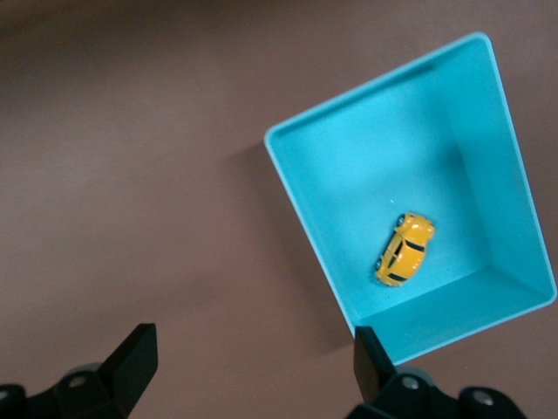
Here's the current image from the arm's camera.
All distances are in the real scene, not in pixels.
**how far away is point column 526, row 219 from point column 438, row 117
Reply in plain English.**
The distance separating point column 438, row 117 and point column 526, row 219 is roughly 6.4 inches.

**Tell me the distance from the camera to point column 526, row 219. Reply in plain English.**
The camera sees point column 526, row 219 at a depth of 15.1 inches.

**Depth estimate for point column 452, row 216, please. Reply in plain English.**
Judging by eye, point column 452, row 216 is 18.8 inches from the camera.

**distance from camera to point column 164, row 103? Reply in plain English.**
The depth of point column 164, row 103 is 16.9 inches.

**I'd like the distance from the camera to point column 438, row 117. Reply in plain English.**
Relative to the camera, point column 438, row 117 sits at a depth of 17.5 inches.

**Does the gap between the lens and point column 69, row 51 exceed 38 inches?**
No.

